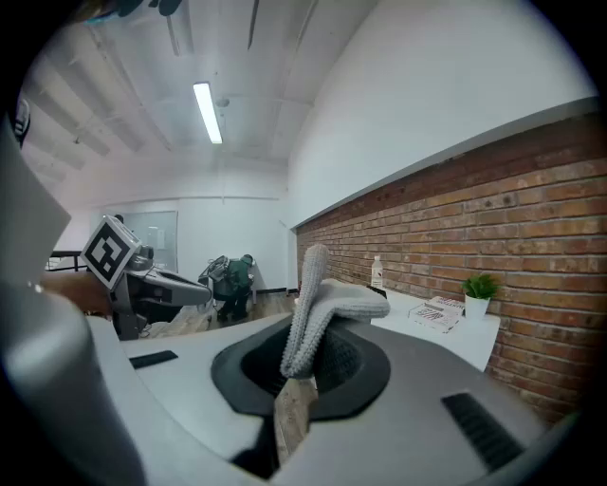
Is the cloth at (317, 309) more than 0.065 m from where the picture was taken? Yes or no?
yes
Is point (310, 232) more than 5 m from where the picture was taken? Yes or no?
no
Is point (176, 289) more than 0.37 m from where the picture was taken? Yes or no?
no
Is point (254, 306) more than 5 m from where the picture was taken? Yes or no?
no
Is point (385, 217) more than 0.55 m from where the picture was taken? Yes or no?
yes
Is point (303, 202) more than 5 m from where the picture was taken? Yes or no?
no
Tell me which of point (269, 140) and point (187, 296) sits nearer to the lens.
point (187, 296)
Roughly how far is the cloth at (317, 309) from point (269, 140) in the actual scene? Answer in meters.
3.56 m
